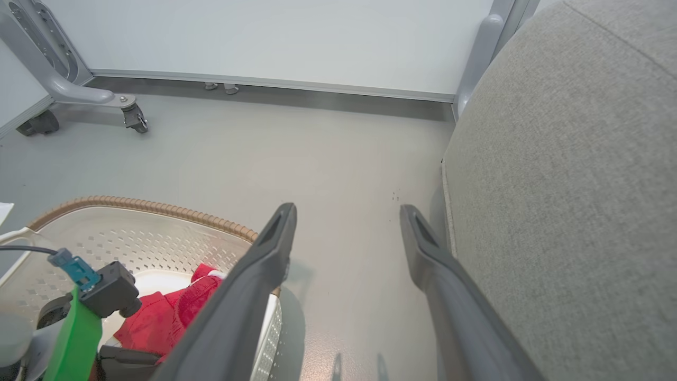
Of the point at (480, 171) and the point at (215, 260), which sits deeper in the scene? the point at (215, 260)
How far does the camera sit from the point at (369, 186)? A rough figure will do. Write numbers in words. forty-nine centimetres
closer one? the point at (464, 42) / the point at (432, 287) the point at (432, 287)
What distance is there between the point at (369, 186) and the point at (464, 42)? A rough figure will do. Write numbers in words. thirty-three centimetres
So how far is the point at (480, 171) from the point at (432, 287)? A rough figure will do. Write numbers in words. twenty centimetres
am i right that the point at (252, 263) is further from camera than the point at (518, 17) no
